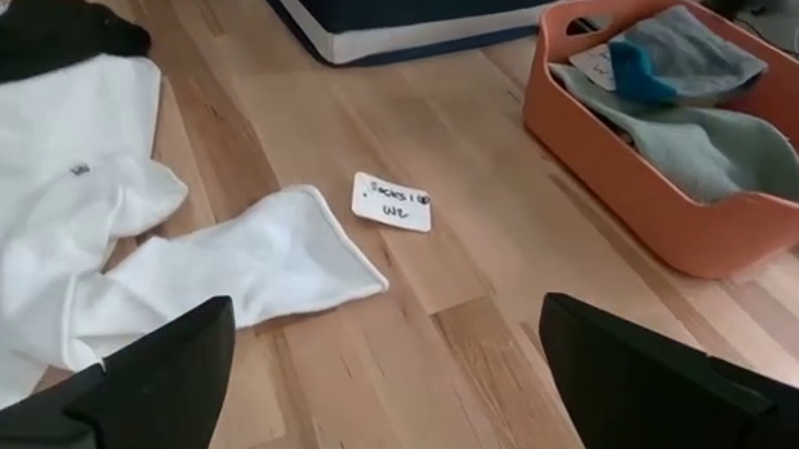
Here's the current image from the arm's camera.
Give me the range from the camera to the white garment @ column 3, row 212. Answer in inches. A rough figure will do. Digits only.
10

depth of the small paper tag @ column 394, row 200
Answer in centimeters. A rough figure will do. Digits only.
31

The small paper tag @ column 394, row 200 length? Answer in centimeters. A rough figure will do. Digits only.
5

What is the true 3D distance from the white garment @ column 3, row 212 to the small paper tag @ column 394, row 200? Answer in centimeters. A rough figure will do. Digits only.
22

